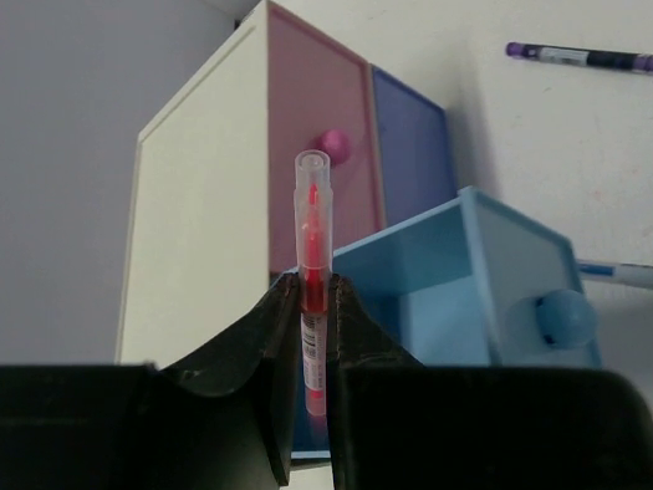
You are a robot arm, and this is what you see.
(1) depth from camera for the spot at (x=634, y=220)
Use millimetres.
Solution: 247 millimetres.
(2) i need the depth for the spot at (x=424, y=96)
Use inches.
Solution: Roughly 13.5 inches from the viewpoint.
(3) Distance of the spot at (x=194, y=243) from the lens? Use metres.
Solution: Roughly 0.269 metres from the viewpoint.
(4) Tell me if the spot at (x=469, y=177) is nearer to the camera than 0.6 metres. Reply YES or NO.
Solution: YES
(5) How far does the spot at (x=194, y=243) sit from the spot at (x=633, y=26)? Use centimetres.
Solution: ~27.2 centimetres
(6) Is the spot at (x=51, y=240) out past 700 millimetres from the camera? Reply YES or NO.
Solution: NO
